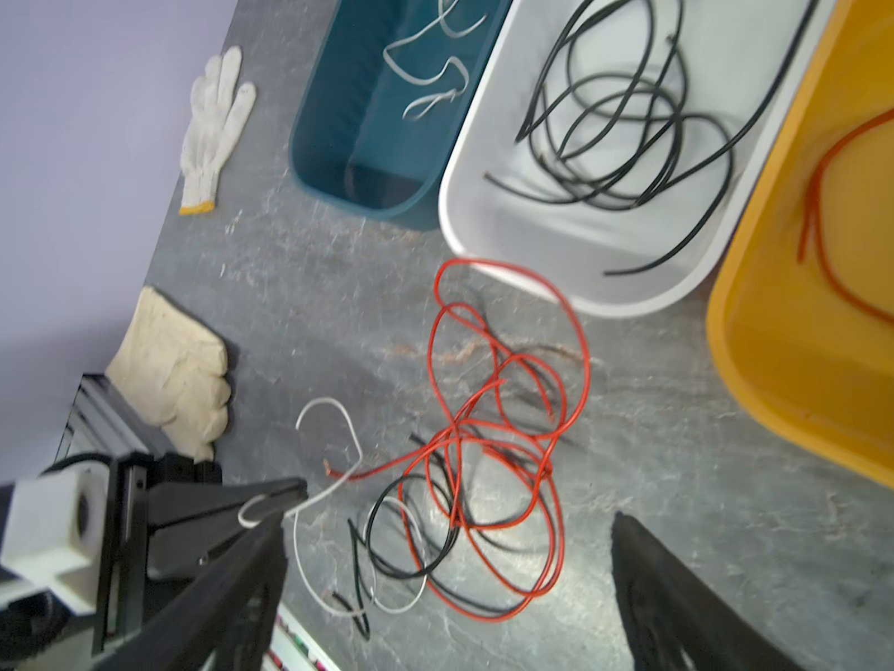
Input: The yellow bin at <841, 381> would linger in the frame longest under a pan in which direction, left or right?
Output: Right
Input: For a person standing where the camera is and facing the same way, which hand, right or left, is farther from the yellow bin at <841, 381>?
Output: Left
